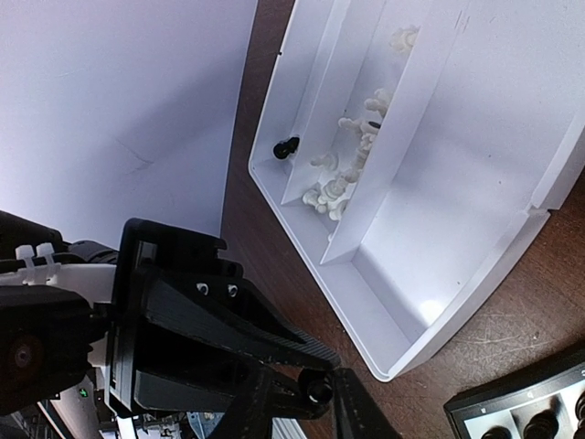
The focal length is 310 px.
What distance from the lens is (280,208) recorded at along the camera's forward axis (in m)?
0.29

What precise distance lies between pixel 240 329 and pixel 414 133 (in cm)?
16.2

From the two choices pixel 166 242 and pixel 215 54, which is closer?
pixel 166 242

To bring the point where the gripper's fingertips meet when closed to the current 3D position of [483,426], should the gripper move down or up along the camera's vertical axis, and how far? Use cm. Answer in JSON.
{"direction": "down", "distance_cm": 6.5}

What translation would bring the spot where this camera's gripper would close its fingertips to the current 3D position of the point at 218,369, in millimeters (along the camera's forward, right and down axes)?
(32, -36, 13)

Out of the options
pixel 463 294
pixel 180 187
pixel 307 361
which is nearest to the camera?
pixel 307 361

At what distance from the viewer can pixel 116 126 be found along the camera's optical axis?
47.3 cm

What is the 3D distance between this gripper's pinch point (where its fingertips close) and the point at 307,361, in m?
0.01

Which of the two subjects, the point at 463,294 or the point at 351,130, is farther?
the point at 351,130

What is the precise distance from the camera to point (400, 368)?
157 millimetres

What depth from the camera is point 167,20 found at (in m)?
0.43

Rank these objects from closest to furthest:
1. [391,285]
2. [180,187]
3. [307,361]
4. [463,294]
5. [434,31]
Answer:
[307,361], [463,294], [434,31], [391,285], [180,187]

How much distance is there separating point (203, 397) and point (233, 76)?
0.53 metres

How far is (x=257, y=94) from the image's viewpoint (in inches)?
16.97

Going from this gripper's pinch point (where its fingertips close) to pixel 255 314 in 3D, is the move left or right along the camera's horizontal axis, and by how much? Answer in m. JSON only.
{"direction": "left", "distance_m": 0.022}

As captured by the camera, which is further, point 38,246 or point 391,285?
point 391,285

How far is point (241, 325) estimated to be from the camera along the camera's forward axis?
10.9cm

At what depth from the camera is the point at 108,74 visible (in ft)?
1.41

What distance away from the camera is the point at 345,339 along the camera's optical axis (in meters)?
0.27

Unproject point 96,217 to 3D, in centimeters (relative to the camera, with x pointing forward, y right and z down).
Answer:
(52.3, -39.5, 0.0)

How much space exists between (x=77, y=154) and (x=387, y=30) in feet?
1.77

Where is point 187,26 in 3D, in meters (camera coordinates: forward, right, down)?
(0.449, -0.191, -0.334)

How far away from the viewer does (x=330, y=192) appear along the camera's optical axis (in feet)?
0.85

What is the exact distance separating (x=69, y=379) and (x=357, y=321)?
175mm

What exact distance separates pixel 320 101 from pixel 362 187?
8.8cm

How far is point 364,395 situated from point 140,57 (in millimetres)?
570

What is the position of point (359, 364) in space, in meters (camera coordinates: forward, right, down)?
(0.249, 0.055, 0.129)
